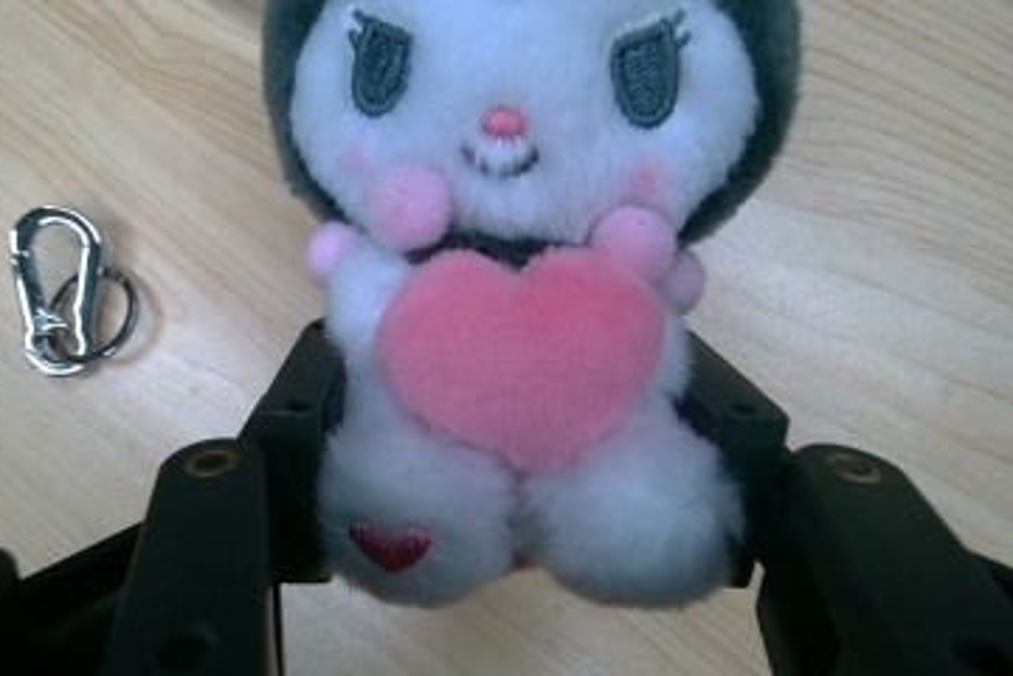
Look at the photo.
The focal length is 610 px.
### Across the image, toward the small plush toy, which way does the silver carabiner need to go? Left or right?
Right.

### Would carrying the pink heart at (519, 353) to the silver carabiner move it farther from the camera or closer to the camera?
Farther.

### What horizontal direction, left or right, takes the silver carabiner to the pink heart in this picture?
Right.

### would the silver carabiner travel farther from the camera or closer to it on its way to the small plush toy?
Closer.

